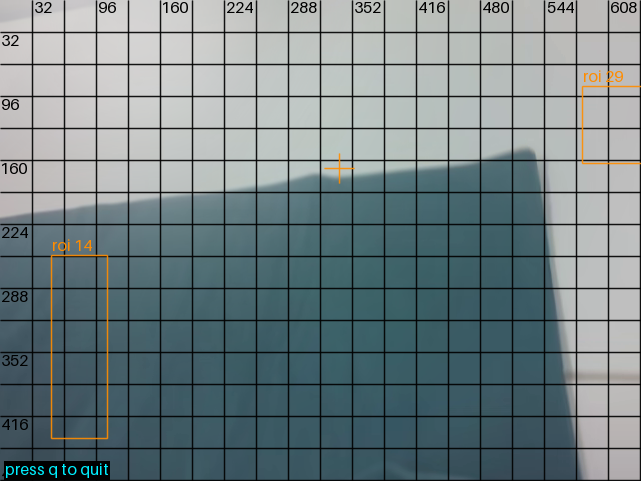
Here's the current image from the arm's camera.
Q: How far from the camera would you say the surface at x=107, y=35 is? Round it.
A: 79cm
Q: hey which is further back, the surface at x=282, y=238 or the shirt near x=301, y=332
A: The surface at x=282, y=238
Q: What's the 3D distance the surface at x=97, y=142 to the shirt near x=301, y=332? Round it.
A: 35cm
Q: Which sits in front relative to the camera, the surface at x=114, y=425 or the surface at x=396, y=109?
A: The surface at x=114, y=425
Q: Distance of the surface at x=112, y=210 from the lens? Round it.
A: 51cm
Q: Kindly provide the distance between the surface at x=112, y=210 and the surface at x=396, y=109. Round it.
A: 25cm
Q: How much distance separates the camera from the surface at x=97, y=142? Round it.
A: 60cm
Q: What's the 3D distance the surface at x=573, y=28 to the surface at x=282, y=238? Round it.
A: 33cm
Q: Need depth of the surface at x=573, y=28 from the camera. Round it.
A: 54cm
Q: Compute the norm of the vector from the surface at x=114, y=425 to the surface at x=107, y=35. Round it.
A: 60cm
